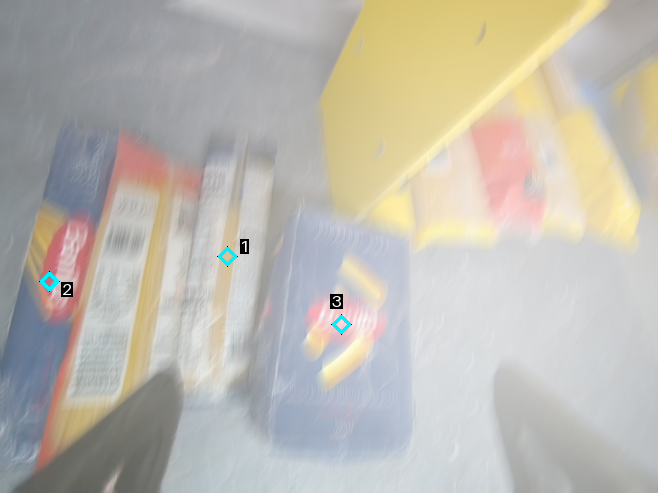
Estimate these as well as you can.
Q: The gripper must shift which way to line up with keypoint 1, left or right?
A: left
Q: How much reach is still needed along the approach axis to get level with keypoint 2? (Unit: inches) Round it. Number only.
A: 6
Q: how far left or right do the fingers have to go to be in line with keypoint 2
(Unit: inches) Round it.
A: left by 9
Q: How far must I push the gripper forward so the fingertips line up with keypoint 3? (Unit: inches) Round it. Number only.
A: 6
